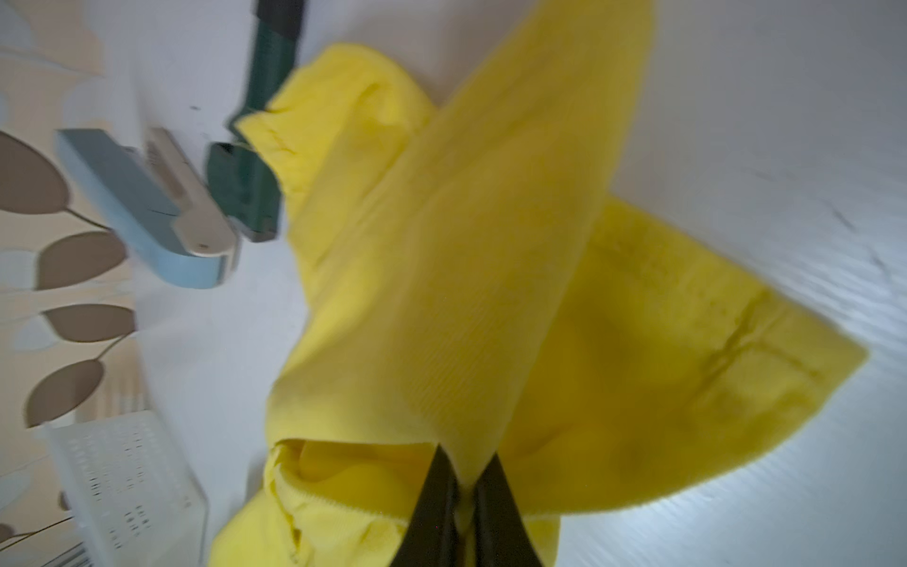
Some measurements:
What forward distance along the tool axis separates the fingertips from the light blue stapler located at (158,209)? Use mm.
about 172 millimetres
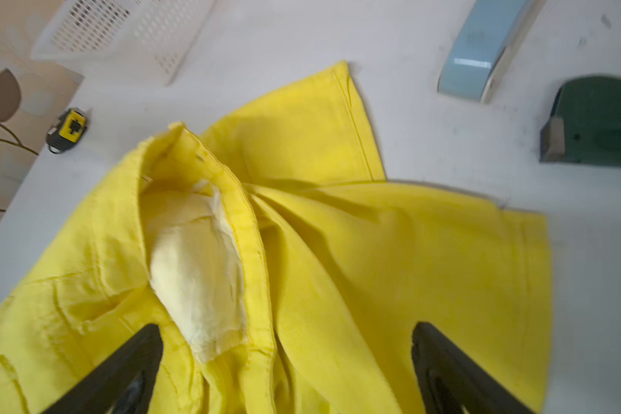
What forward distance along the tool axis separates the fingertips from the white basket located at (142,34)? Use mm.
about 364 millimetres
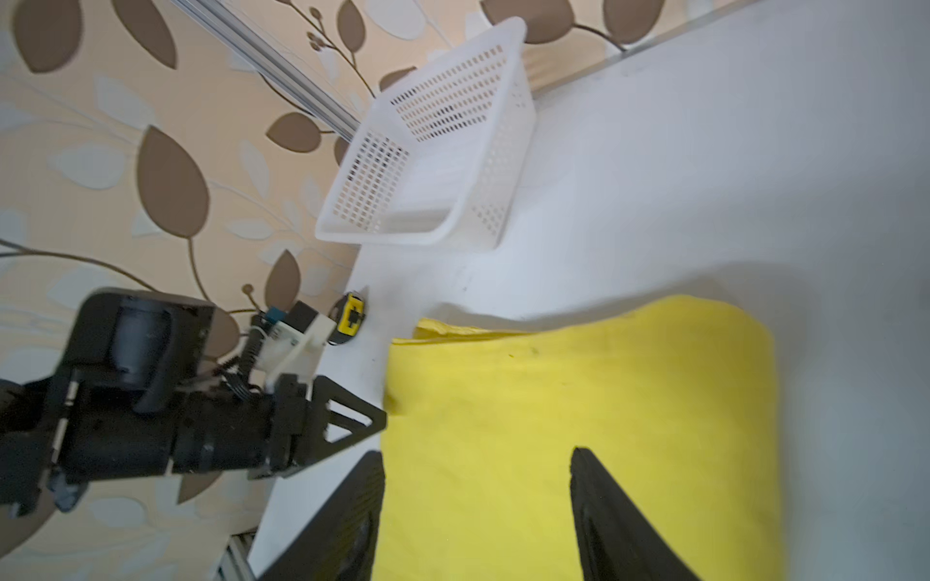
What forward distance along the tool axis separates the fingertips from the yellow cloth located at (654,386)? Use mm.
about 100 millimetres
